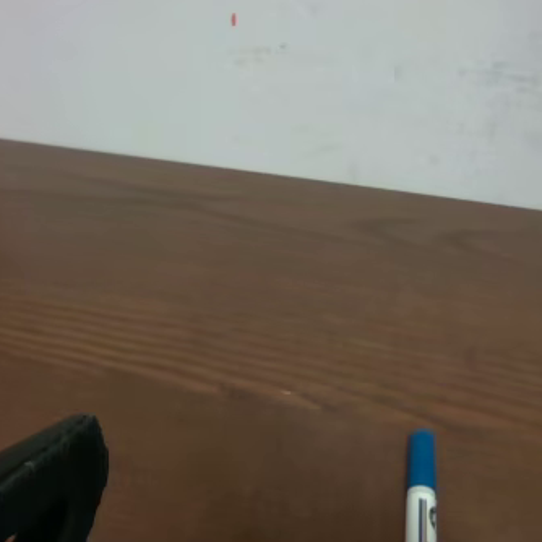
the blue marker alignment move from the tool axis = 0.036 meters right / 0.146 meters down
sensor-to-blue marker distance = 0.251 meters
